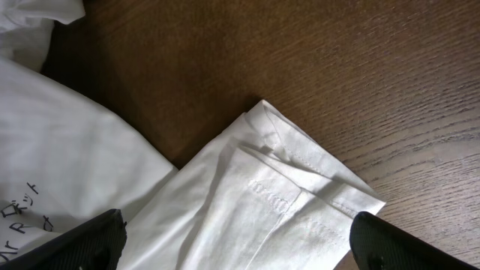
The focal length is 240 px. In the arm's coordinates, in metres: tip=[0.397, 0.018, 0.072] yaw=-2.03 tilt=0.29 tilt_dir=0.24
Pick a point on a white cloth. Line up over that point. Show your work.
White cloth: at (253, 210)
Where the gripper would land: (259, 160)
Gap right in the picture: about -0.003 m
Gap up in the picture: about -0.038 m
Picture right, in the arm's axes = (cos(yaw), sin(yaw)) = (cos(-2.03), sin(-2.03)) = (-0.443, -0.896)
Picture up, in the arm's axes = (-sin(yaw), cos(yaw)) = (0.896, -0.443)
Move = gap right * picture right + gap up * picture up = -0.003 * (-0.443, -0.896) + (-0.038) * (0.896, -0.443) = (-0.033, 0.020) m
Goal = tip + move = (0.397, 0.018) + (-0.033, 0.020) = (0.364, 0.038) m
Distance to move = sqrt((-0.033)^2 + 0.020^2) = 0.039 m
Lined up before moving (within 0.02 m)? 0.039 >= 0.02, so no
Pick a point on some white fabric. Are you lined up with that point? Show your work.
White fabric: at (73, 152)
Where the gripper would land: (259, 160)
Gap right in the picture: about -0.152 m
Gap up in the picture: about -0.002 m
Picture right, in the arm's axes = (cos(yaw), sin(yaw)) = (cos(-2.03), sin(-2.03)) = (-0.443, -0.896)
Picture up, in the arm's axes = (-sin(yaw), cos(yaw)) = (0.896, -0.443)
Move = gap right * picture right + gap up * picture up = -0.152 * (-0.443, -0.896) + (-0.002) * (0.896, -0.443) = (0.066, 0.137) m
Goal = tip + move = (0.397, 0.018) + (0.066, 0.137) = (0.463, 0.155) m
Distance to move = sqrt(0.066^2 + 0.137^2) = 0.152 m
Lined up (within 0.02 m)? 0.152 >= 0.02, so no
